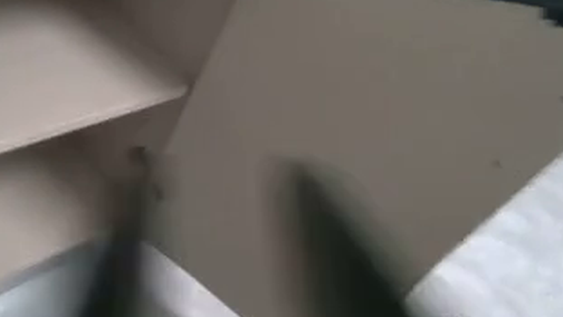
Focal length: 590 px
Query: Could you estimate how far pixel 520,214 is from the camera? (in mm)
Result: Roughly 1760 mm
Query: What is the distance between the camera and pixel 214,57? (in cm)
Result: Roughly 76.4 cm
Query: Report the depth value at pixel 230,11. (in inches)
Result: Roughly 29.0 in
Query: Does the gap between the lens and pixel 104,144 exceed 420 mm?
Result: Yep
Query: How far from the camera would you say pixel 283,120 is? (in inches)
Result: Roughly 29.7 in
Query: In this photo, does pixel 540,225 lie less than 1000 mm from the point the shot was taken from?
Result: Nope
